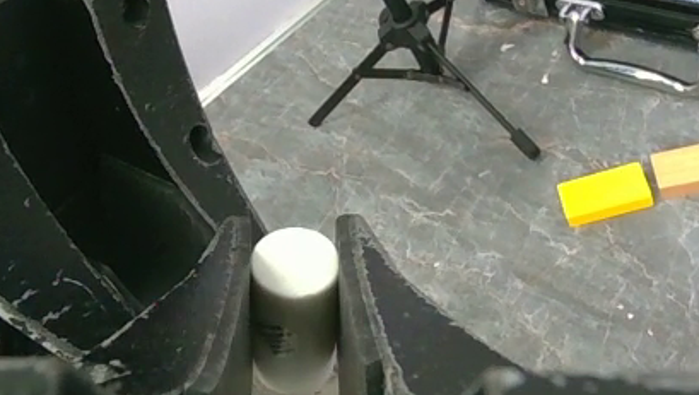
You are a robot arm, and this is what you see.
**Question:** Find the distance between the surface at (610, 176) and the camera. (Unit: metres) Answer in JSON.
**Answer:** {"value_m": 0.458}

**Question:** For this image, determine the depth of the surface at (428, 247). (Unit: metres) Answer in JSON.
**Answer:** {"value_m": 0.501}

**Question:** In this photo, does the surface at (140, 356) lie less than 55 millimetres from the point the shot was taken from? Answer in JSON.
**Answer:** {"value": false}

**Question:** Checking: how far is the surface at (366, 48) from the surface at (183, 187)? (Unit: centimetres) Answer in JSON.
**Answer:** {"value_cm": 48.9}

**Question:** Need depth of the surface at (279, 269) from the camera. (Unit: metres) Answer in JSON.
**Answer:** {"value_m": 0.124}

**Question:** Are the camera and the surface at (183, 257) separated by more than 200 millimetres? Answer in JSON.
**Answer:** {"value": false}

